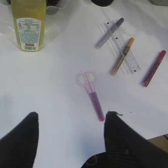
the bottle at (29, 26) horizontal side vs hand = left
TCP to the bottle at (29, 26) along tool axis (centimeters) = 23.6
